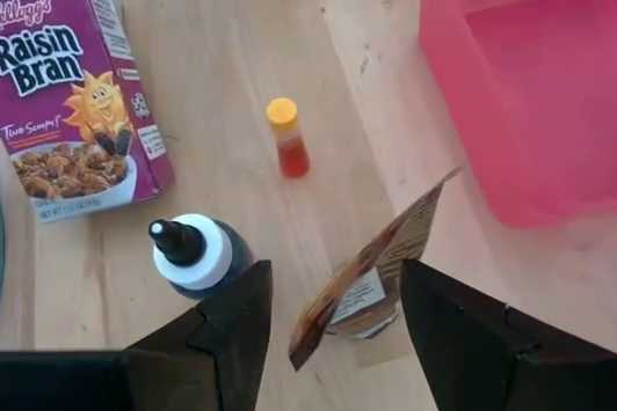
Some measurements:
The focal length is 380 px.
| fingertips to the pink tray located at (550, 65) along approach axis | 0.181 meters |
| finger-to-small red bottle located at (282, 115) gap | 0.107 meters |
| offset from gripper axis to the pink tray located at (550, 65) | right: 0.163 meters, up: 0.059 meters |
